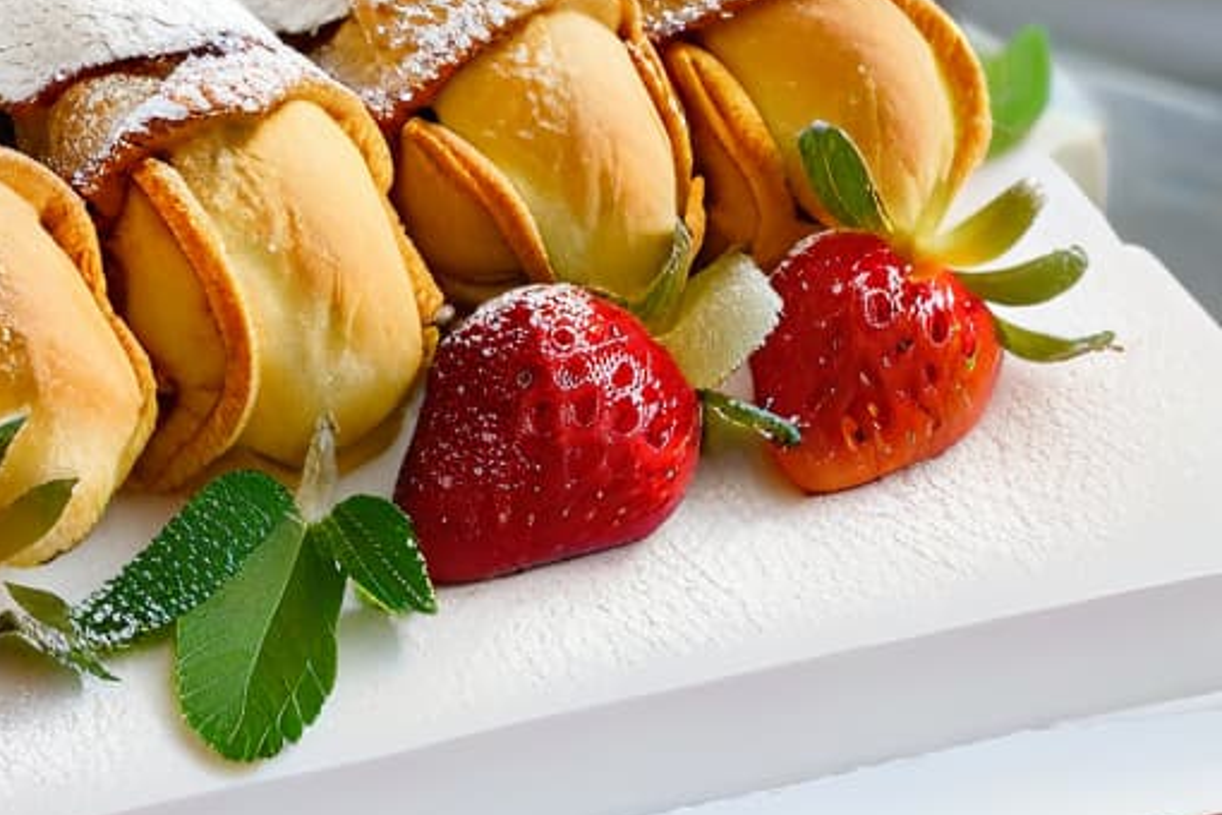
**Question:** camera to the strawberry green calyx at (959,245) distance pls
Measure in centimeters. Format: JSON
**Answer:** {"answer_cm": 61.9}

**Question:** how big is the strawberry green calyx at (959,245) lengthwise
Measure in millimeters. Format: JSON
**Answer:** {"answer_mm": 46}

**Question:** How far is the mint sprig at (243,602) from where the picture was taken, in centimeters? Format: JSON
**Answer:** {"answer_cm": 57.0}

